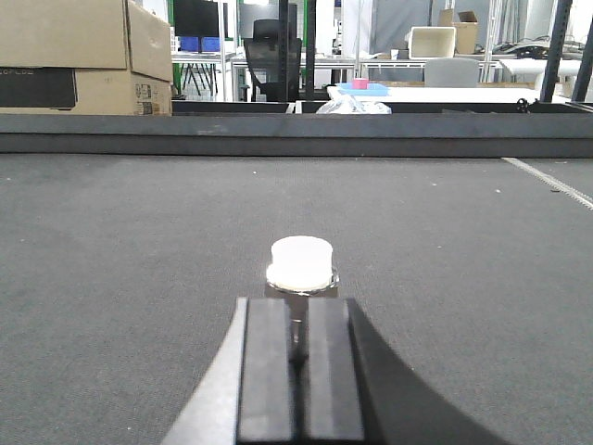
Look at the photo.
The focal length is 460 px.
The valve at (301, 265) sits 31.1 centimetres from the camera.
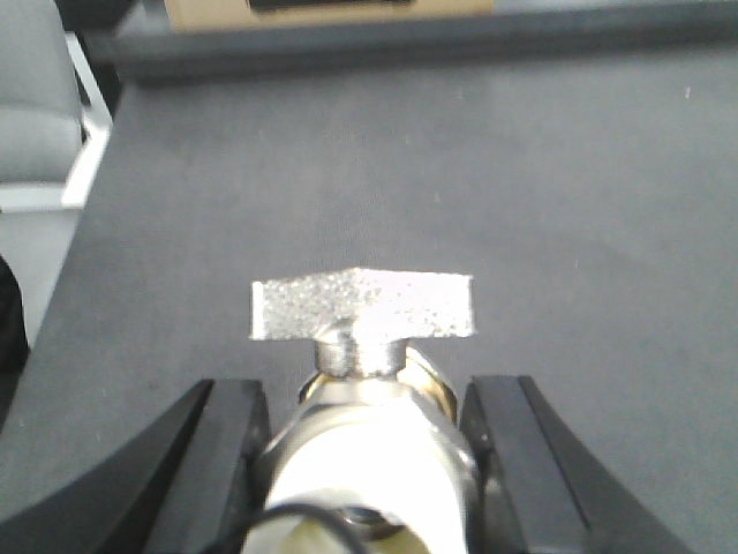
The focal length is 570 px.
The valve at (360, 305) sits 11.4 centimetres from the camera.
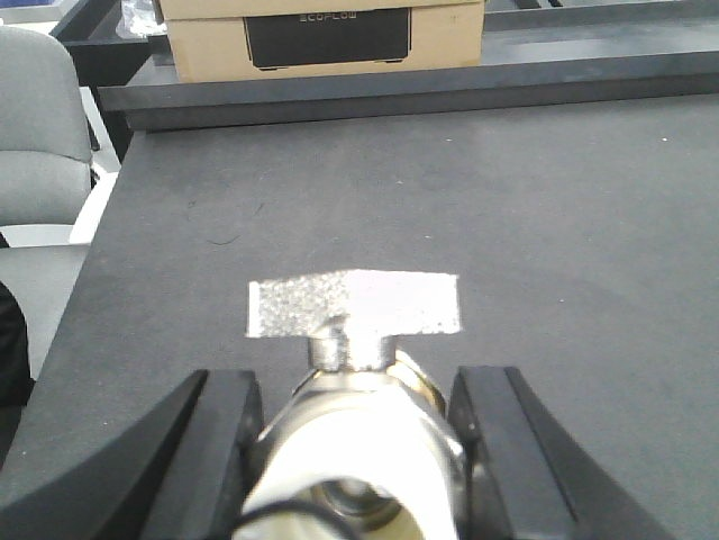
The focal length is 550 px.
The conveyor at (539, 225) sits 71.1 centimetres from the camera.
